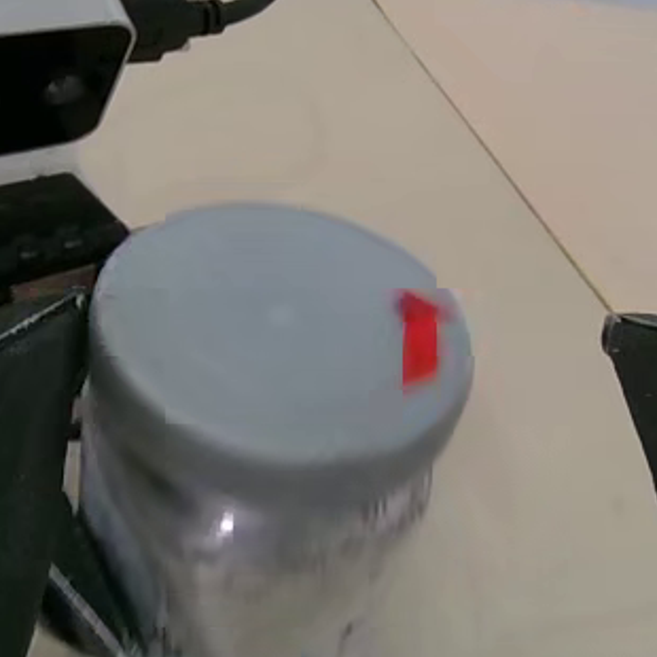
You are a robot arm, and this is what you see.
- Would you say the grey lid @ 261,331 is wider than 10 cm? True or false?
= False.
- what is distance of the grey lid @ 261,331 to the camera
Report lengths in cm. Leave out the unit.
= 10.3
